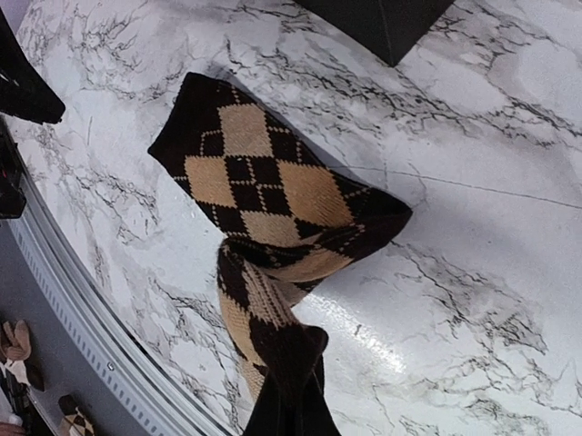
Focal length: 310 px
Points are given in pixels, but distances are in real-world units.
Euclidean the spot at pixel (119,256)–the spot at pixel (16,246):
29.4 cm
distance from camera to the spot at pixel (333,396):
18.4 cm
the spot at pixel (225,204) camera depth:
19.4 cm
